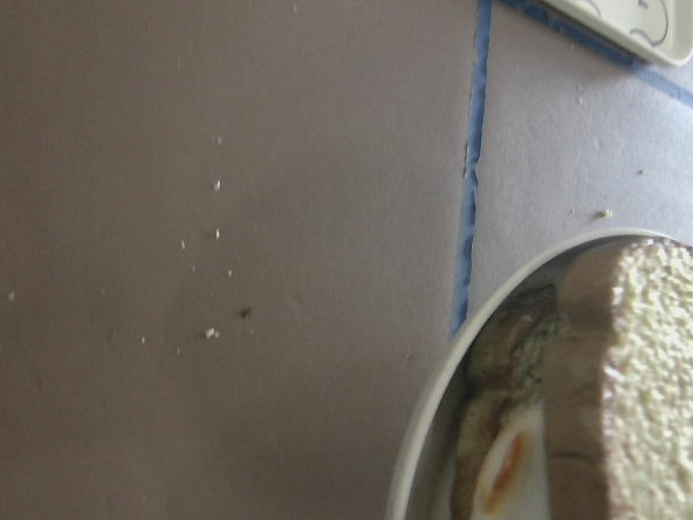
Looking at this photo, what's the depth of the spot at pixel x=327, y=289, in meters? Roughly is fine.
About 0.24 m.
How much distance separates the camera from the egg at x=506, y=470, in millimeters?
Roughly 151 mm from the viewpoint.
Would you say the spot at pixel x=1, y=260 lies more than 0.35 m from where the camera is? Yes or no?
No
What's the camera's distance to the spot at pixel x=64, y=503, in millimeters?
I'd say 184 mm.
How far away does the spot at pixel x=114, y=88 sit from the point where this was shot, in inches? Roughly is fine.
8 in or so.
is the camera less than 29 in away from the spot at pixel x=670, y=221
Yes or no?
Yes
